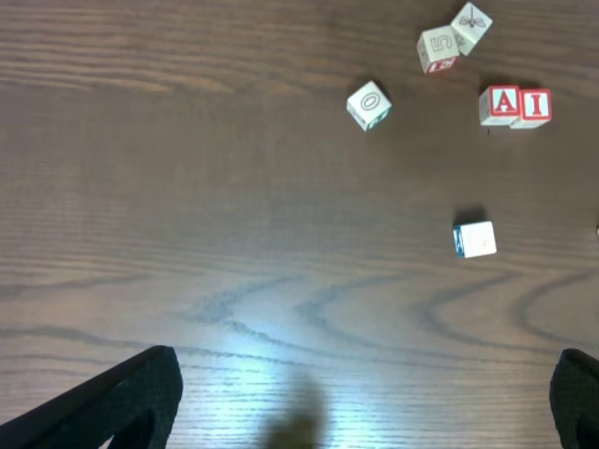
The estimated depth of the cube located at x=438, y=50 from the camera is 38.0 cm.
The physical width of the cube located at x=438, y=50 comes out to 3.4 cm.
